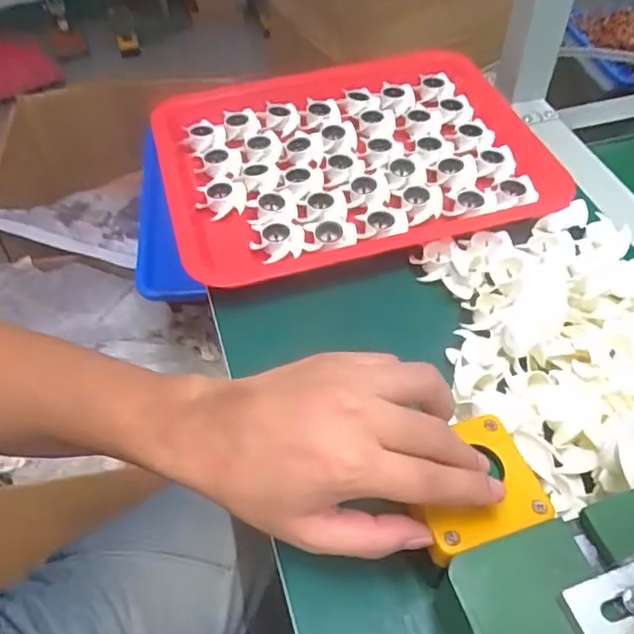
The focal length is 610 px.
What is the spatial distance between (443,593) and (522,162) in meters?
0.369

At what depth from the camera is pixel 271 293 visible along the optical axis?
48.6 cm

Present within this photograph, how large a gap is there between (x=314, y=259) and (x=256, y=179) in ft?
0.366

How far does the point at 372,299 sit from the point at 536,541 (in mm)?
216

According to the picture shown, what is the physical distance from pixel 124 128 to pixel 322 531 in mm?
1192

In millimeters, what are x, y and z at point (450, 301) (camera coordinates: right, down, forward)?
(100, -11, 457)

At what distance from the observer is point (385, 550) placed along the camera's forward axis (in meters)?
0.295

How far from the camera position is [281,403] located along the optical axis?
0.281 metres

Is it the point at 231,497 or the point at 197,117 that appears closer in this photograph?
the point at 231,497

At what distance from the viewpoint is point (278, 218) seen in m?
0.509

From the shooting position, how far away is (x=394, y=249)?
485 mm

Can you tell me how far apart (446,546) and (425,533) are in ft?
0.054

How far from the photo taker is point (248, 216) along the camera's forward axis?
52.4 centimetres

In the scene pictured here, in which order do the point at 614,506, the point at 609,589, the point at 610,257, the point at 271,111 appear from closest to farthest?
the point at 609,589, the point at 614,506, the point at 610,257, the point at 271,111

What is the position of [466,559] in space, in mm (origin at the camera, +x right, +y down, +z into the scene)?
(74, 119, 298)

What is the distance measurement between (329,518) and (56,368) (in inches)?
7.00

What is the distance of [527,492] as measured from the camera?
0.324 metres

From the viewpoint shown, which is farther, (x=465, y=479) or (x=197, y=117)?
(x=197, y=117)

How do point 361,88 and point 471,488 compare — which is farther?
point 361,88

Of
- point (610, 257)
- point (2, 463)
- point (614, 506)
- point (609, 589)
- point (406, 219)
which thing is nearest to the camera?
point (609, 589)

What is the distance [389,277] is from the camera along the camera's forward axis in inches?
18.69

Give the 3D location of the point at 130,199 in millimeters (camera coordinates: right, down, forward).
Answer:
(-317, -200, 1037)

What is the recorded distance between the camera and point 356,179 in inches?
21.16
